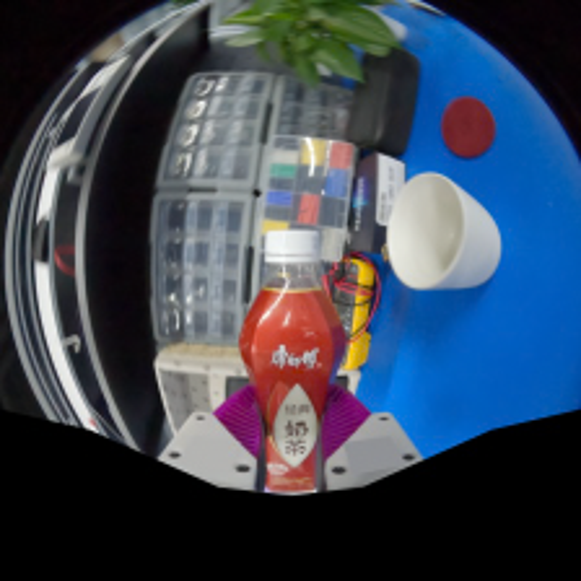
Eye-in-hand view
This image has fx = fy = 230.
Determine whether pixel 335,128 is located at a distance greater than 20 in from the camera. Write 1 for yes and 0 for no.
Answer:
0
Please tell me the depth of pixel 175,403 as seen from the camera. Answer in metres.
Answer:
0.354 m
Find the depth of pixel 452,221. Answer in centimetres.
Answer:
16.0 cm
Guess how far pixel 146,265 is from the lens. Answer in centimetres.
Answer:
45.1 cm
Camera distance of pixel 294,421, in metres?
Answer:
0.098 m
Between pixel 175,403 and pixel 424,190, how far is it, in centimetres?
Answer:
49.4 cm
